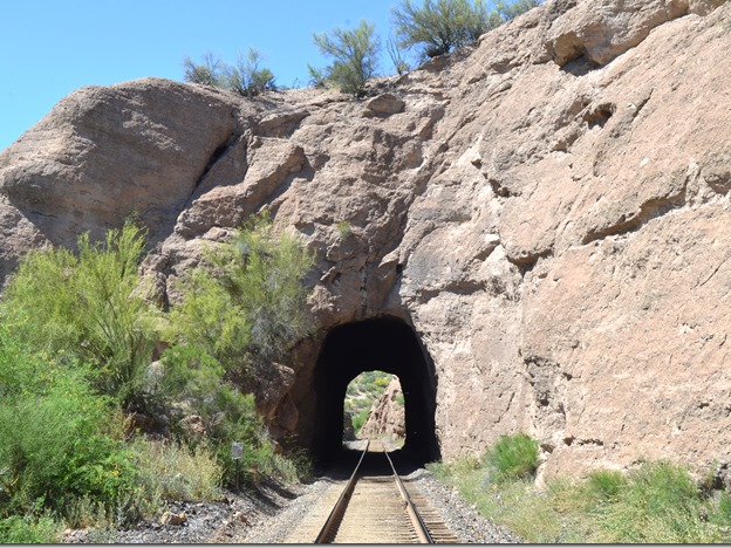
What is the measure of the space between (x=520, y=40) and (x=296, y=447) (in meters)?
13.5

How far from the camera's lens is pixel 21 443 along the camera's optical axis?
9.43 metres

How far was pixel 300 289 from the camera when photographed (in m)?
20.3

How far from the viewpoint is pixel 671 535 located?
7.83 metres

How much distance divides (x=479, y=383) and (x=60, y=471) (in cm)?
1032

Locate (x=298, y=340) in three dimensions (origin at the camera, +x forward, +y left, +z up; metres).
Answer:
(20.24, 1.88, -1.85)

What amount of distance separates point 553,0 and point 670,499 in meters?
15.1

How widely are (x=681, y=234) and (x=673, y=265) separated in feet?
1.54

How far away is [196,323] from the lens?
18.5 meters

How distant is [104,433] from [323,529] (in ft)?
14.7

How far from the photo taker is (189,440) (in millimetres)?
14706

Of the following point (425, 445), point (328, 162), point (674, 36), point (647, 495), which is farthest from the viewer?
point (425, 445)

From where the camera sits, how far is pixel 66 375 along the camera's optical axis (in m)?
11.8

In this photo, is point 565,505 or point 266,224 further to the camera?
point 266,224

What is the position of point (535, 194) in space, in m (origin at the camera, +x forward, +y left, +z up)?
(16.11, -3.81, 1.77)

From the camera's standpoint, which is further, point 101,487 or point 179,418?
point 179,418

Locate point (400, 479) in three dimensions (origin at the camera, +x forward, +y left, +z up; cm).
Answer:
(1929, -92, -548)

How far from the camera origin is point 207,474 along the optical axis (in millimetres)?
12837

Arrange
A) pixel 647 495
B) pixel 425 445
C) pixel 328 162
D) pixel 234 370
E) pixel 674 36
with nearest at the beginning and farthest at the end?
1. pixel 647 495
2. pixel 674 36
3. pixel 234 370
4. pixel 328 162
5. pixel 425 445

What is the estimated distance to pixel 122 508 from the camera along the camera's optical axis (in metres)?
10.0

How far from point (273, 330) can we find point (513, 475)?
8.50 metres

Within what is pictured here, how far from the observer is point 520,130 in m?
18.1

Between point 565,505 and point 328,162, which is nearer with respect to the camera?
point 565,505
